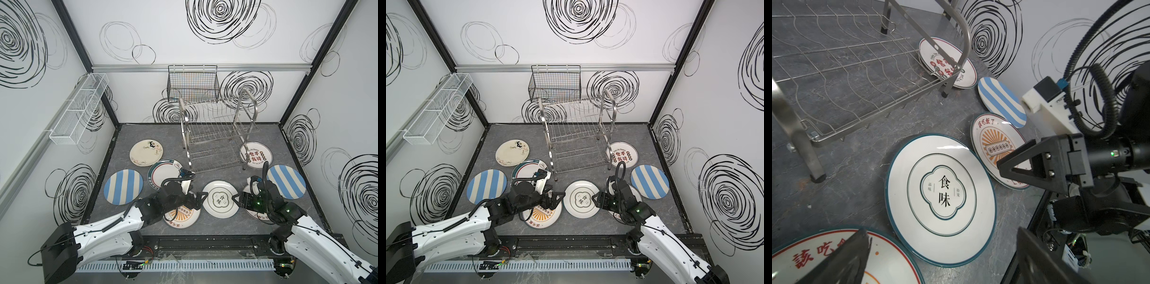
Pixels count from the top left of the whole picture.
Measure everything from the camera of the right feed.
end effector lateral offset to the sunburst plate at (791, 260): left 14.6 cm
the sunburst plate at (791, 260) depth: 15.4 cm
